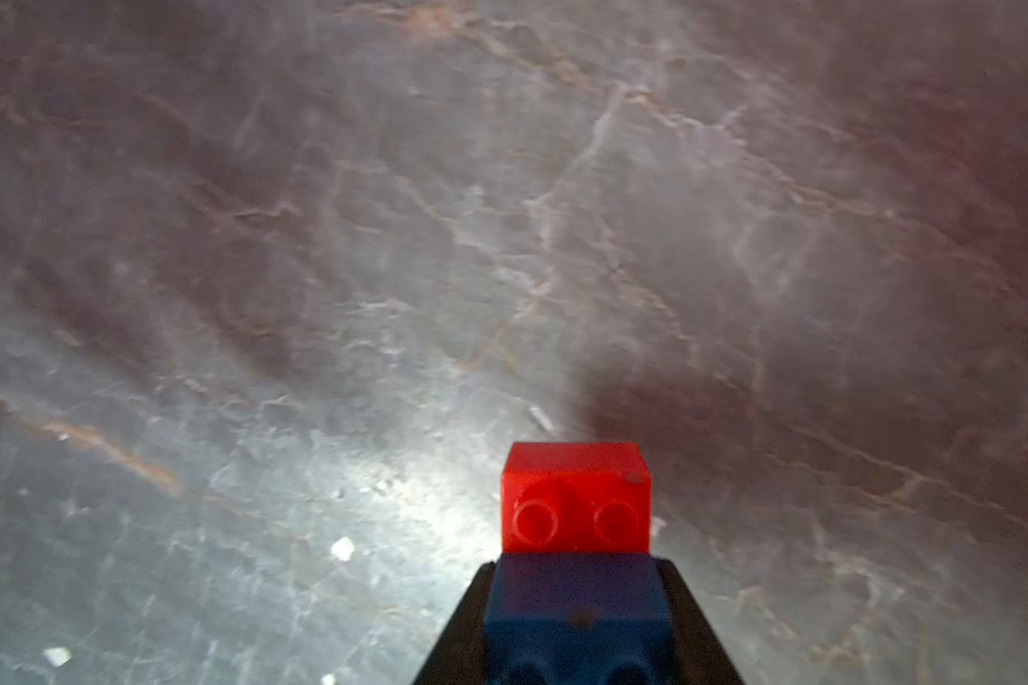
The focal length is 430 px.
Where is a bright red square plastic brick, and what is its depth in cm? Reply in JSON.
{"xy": [576, 488], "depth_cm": 9.0}
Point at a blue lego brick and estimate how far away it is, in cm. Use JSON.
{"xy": [576, 610], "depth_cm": 7.5}
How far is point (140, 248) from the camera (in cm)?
14.4
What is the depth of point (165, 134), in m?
0.141
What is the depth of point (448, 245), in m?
0.135
